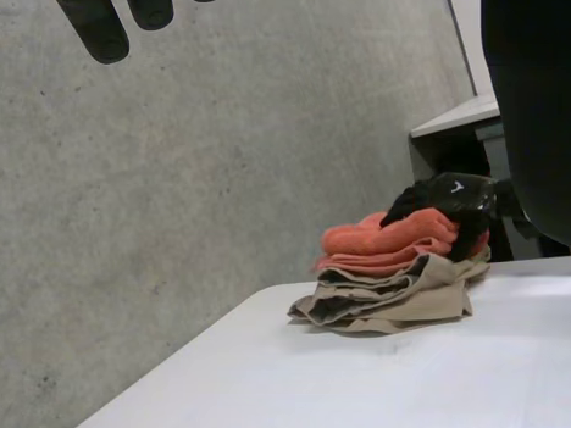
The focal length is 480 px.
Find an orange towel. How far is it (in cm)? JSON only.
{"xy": [364, 238], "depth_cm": 67.0}
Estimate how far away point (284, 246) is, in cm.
105.5
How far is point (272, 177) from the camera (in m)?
1.072
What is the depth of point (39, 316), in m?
0.619
